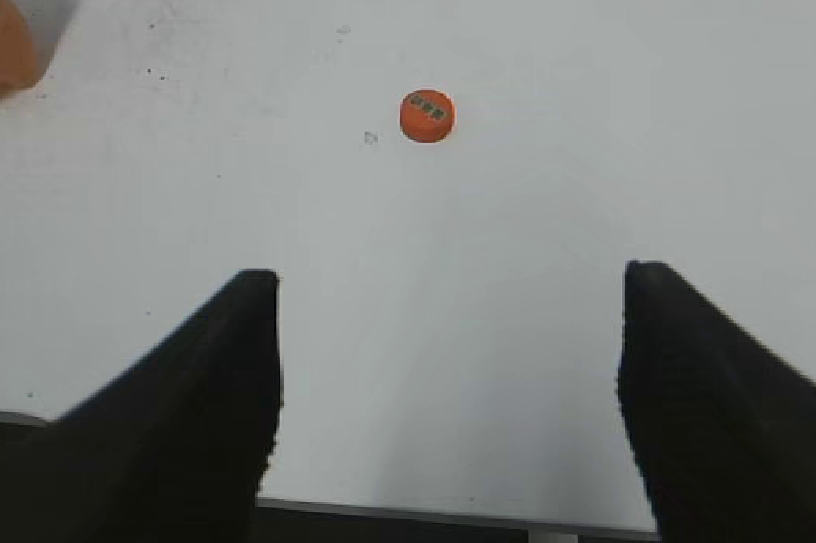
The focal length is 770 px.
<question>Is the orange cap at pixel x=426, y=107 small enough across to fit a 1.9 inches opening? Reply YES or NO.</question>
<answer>YES</answer>
